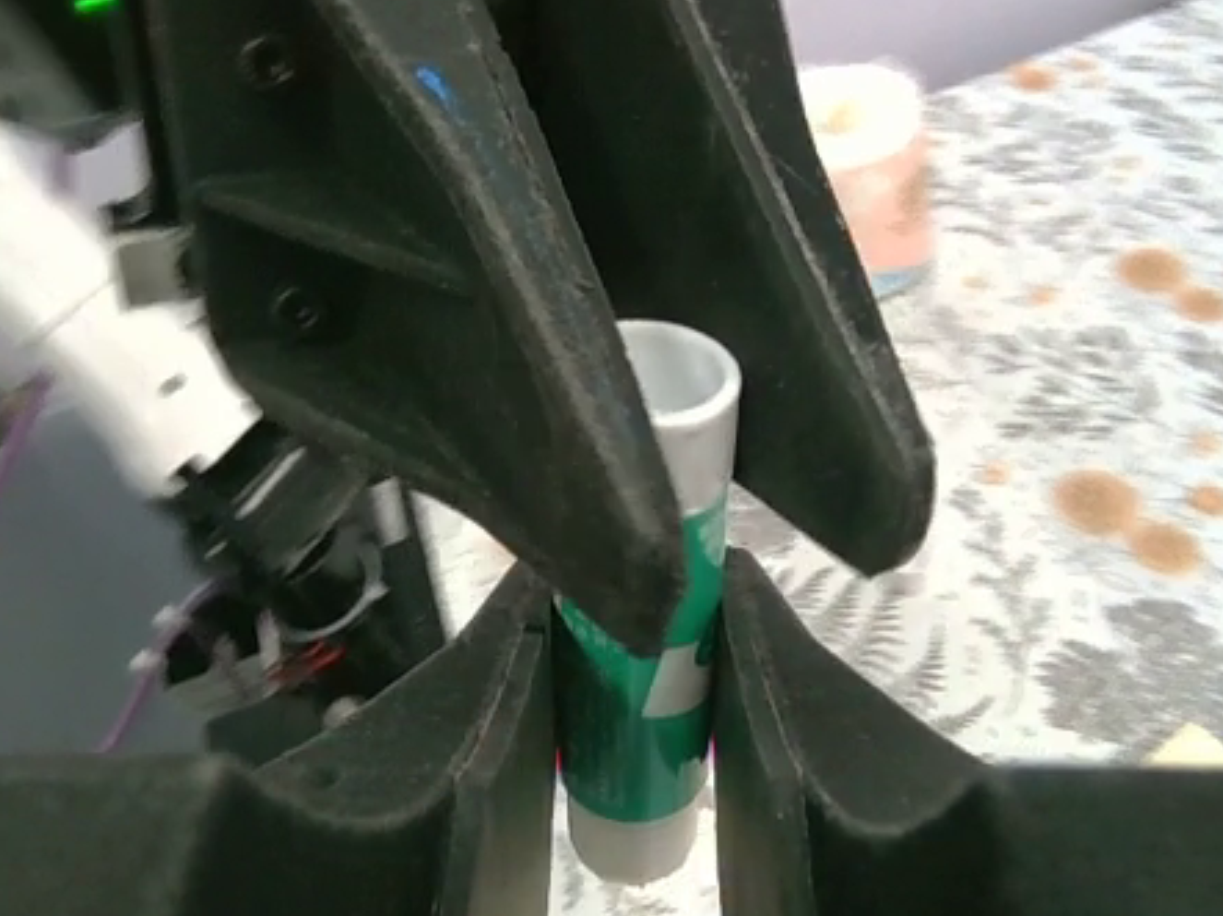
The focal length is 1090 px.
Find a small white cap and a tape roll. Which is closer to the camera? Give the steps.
Small white cap: at (623, 850), depth ~ 13.4 cm
Tape roll: at (867, 109), depth ~ 63.1 cm
Compare the depths: 13.4 < 63.1
Closer: small white cap
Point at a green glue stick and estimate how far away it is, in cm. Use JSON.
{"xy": [635, 718], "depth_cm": 12.2}
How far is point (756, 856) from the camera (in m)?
0.088
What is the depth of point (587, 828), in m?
0.134
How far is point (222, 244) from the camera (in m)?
0.127
